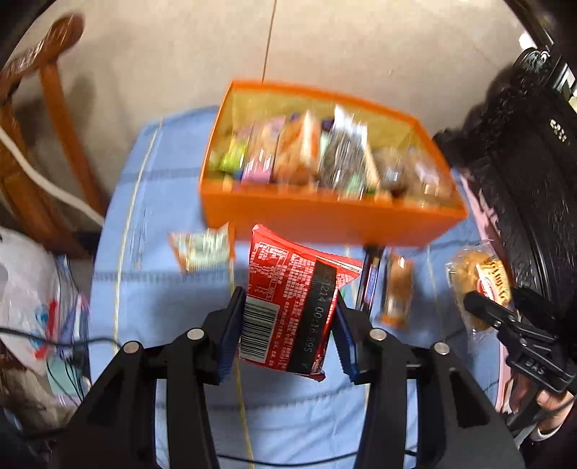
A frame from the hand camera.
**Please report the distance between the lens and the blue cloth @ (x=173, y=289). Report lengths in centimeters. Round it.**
Roughly 24 centimetres.

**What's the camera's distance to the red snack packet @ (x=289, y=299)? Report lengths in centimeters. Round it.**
Roughly 10 centimetres.

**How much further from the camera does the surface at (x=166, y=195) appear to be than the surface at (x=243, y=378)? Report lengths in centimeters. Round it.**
8 centimetres farther.

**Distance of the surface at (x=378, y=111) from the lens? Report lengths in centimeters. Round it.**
It's about 31 centimetres away.

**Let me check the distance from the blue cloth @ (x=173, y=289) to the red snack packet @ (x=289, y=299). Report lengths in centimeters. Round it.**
Around 20 centimetres, point to point.

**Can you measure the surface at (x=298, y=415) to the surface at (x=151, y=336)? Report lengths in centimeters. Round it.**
Around 20 centimetres, point to point.

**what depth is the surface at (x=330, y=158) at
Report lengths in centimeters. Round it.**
Approximately 23 centimetres.

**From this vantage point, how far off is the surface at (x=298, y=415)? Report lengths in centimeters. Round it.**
Estimated at 20 centimetres.

